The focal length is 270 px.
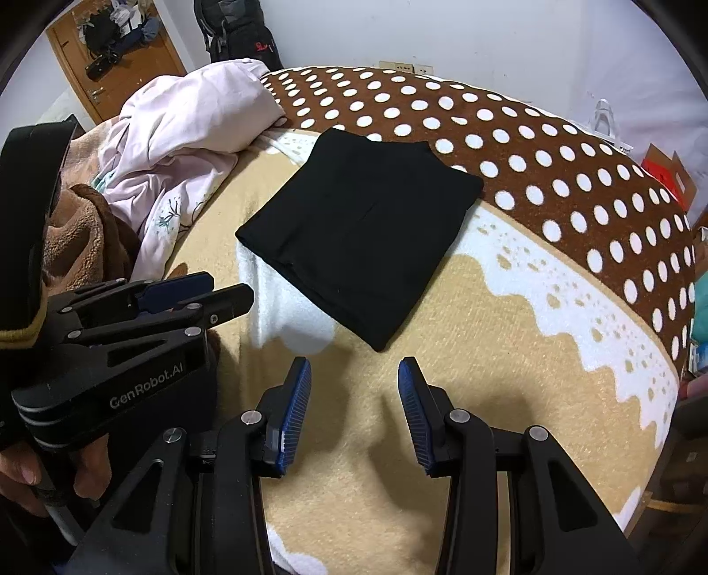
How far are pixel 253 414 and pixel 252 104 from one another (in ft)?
1.34

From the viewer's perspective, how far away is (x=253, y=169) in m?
0.37

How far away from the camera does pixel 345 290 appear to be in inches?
8.90

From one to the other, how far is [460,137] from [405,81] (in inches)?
6.42

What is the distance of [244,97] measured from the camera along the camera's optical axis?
0.959ft

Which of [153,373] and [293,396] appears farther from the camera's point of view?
[293,396]

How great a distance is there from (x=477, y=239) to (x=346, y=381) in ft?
0.59

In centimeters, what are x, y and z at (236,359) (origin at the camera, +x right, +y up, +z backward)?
(-10.9, -6.0, -23.7)

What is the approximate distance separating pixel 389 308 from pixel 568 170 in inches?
11.49

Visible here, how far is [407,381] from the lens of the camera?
0.11 metres

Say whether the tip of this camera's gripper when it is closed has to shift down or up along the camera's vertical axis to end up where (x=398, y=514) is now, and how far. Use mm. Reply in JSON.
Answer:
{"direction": "down", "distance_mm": 132}

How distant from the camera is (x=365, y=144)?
0.28 metres

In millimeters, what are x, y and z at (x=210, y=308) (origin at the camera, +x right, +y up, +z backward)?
(-69, -6, -121)

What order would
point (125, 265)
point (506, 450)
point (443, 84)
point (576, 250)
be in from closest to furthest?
point (506, 450), point (576, 250), point (125, 265), point (443, 84)

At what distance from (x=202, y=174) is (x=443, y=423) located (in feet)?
1.43

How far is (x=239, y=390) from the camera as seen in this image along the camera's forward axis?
0.22 meters

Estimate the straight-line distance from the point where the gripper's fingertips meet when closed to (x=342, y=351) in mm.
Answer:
98

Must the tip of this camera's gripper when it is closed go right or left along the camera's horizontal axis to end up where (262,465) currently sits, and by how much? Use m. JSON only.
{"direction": "left", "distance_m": 0.027}

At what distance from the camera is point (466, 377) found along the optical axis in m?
0.20

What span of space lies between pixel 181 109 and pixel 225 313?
360 millimetres

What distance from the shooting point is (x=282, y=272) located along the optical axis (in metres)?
0.27

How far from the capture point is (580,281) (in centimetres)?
20.1

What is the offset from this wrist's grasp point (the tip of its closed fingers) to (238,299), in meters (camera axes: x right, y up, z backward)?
(-0.063, 0.035, -0.012)

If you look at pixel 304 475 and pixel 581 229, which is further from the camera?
pixel 581 229

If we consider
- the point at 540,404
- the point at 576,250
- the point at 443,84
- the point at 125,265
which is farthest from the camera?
the point at 443,84

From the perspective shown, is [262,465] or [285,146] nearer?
[262,465]

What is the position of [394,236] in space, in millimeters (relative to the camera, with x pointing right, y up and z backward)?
(38, 54, -239)
